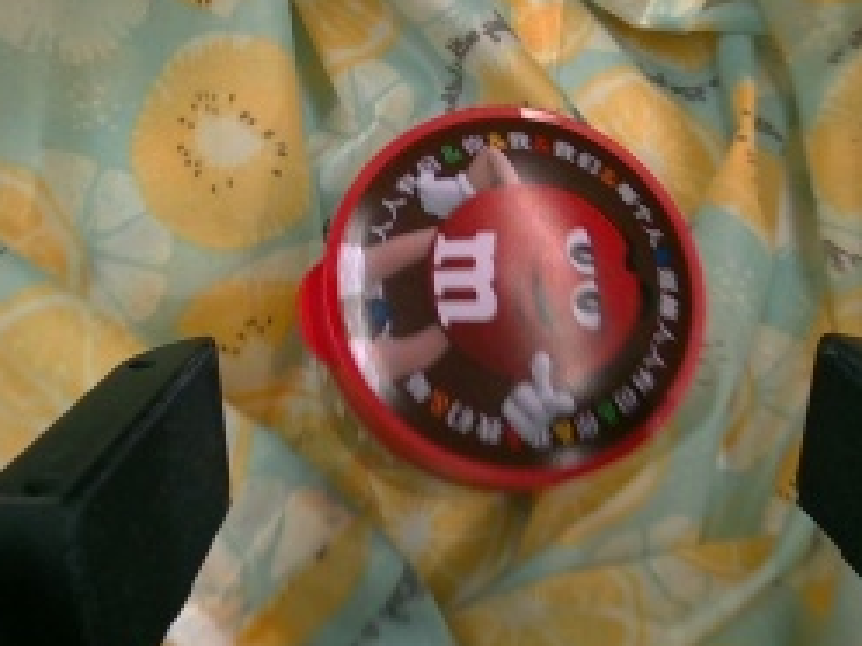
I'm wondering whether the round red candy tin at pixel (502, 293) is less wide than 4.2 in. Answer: yes
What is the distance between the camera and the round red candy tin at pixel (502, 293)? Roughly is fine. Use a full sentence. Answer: The distance between the lens and the round red candy tin at pixel (502, 293) is 5 in.
